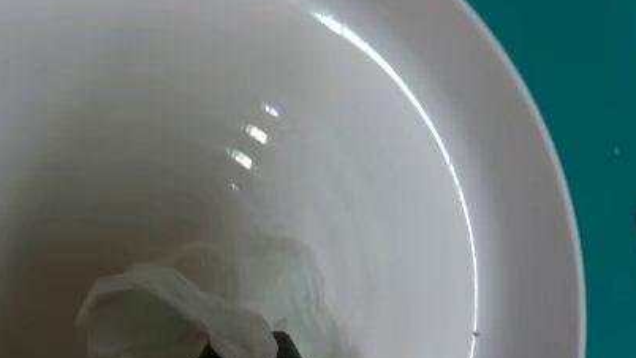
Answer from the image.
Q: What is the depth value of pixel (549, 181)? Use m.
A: Approximately 0.121 meters.
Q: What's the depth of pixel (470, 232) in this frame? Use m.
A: About 0.132 meters from the camera.
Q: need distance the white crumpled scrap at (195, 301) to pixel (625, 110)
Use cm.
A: Roughly 12.7 centimeters in a straight line.
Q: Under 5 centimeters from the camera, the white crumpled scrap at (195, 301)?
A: nope
